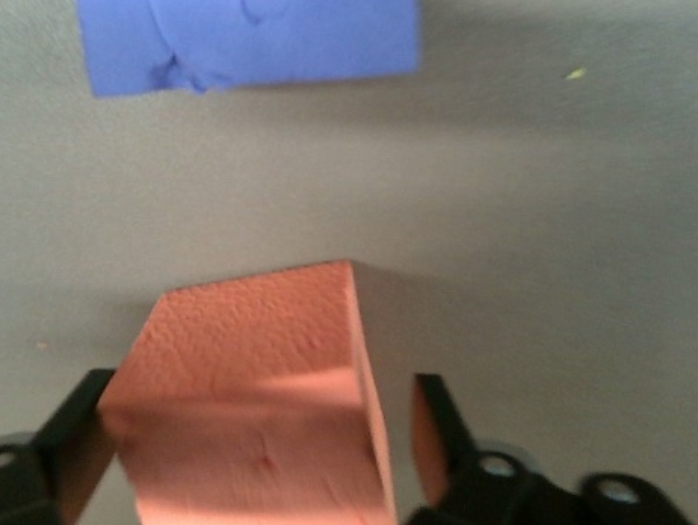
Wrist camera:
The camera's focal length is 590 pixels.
<question>To point the jaws dead-on at the orange block near column 242, row 413, how much should they move horizontally and vertically in the gripper's frame? Measure in mm. Number only. Use signs: + is right and down.</question>
<answer>[-2, -19]</answer>
